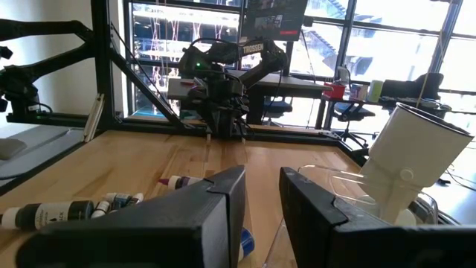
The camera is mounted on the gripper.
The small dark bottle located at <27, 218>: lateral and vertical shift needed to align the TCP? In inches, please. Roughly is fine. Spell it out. left: twelve inches and down: six inches
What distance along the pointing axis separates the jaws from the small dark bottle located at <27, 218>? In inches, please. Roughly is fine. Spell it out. six inches
